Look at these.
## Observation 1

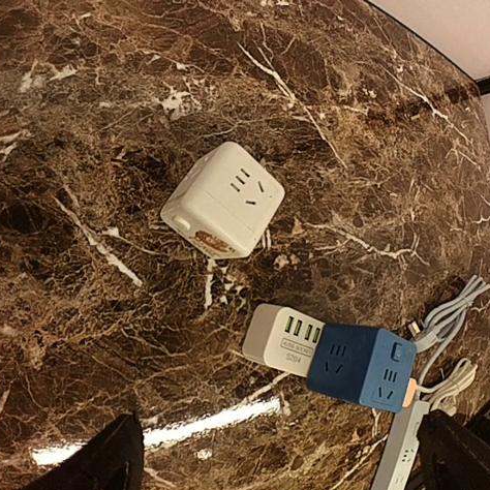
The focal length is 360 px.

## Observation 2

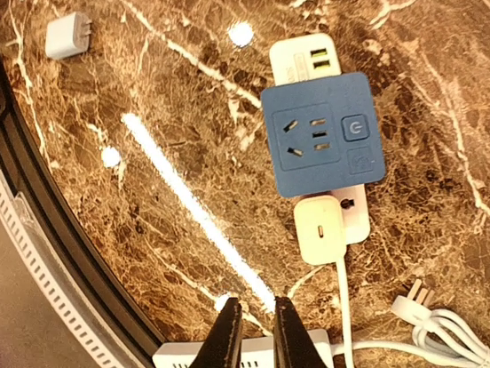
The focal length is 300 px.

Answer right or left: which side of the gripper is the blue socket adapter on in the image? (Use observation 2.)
right

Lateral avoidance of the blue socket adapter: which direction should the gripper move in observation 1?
left

